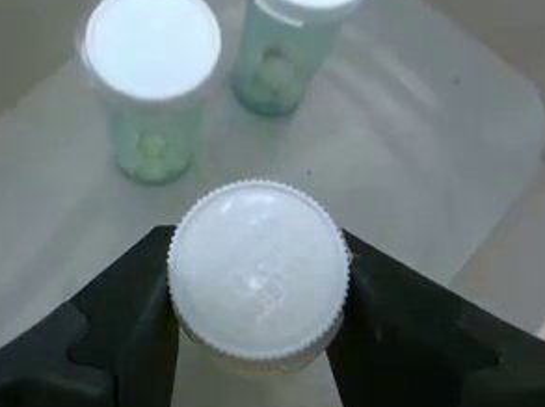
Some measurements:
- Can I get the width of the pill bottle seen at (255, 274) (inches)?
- 1.0 inches
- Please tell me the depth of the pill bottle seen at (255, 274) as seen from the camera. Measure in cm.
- 8.8 centimetres
